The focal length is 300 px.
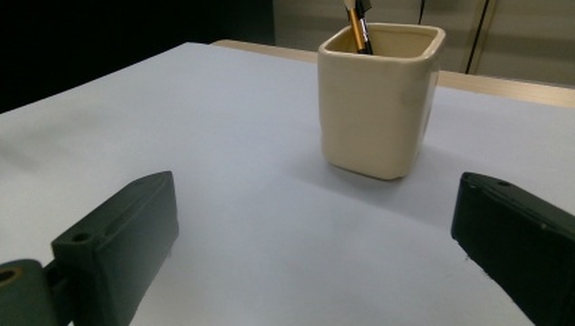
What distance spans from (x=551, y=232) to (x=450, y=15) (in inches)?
58.70

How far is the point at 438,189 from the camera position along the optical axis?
9.65 inches

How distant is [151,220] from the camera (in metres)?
0.074

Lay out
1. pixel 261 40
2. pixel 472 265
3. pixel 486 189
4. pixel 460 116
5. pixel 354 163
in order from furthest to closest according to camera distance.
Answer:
pixel 261 40
pixel 460 116
pixel 354 163
pixel 472 265
pixel 486 189

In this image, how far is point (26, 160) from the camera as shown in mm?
348

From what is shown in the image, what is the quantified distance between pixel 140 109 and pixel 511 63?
144.6 cm

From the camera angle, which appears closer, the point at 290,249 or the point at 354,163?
the point at 290,249

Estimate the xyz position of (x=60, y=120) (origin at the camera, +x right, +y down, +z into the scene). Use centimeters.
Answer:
(-32.8, -6.1, 42.3)

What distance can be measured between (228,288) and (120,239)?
0.150 metres

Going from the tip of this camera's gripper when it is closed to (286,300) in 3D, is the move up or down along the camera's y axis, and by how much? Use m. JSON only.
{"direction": "down", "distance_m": 0.081}

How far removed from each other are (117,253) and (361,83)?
0.610 ft

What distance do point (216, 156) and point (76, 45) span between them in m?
0.794

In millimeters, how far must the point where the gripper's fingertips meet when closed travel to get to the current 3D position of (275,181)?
163

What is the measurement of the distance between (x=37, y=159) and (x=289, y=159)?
0.303m

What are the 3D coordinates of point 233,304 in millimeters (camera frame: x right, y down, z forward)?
(-34, 91, 187)

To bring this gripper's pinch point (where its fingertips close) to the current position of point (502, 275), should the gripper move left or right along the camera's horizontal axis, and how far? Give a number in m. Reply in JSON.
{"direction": "right", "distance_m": 0.046}

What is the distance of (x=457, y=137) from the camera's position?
29.7 centimetres

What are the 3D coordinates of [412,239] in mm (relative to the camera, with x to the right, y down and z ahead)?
(90, 56, 210)

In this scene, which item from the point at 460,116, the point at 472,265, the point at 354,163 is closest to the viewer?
the point at 472,265

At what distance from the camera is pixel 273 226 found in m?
0.234

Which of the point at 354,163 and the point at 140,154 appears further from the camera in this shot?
the point at 140,154

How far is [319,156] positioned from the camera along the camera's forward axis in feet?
0.972

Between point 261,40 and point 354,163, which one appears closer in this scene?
point 354,163

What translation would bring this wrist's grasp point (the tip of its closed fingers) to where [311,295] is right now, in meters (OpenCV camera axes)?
(0.007, 0.078, 0.074)

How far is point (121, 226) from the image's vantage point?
6.4cm

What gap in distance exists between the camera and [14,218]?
272mm

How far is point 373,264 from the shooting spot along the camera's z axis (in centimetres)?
19.9
